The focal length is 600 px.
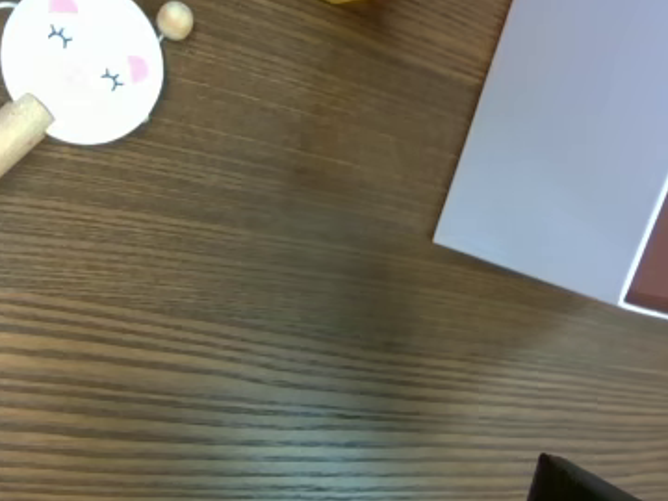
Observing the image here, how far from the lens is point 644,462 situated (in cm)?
41.7

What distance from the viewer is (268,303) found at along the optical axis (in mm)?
247

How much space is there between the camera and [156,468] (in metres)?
0.239

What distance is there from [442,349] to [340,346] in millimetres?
59

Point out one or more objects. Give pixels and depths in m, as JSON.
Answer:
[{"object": "small drum toy", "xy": [78, 64], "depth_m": 0.181}]

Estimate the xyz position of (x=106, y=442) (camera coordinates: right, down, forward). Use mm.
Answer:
(-90, 76, 225)

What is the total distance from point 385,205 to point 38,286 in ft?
0.473

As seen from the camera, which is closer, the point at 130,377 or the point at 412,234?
the point at 130,377

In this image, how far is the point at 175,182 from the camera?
0.707 ft

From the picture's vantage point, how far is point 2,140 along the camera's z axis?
0.170 meters

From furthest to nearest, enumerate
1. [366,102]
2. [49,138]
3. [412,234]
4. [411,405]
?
[411,405], [412,234], [366,102], [49,138]

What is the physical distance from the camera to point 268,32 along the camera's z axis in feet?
0.722

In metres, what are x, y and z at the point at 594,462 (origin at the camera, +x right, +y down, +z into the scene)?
(0.157, 0.131, 0.390)

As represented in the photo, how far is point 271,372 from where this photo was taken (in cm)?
25.6

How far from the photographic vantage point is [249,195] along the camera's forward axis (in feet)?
0.759

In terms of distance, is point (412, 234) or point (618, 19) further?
point (412, 234)

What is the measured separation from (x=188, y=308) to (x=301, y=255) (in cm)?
5.2

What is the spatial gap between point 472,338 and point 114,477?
182 millimetres
